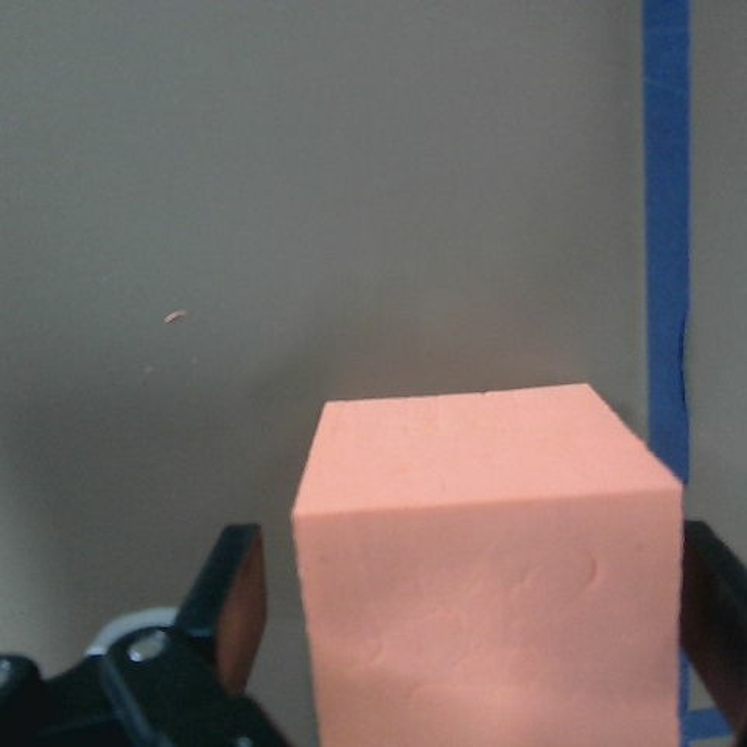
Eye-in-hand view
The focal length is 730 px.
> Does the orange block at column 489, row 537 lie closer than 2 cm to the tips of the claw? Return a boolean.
False
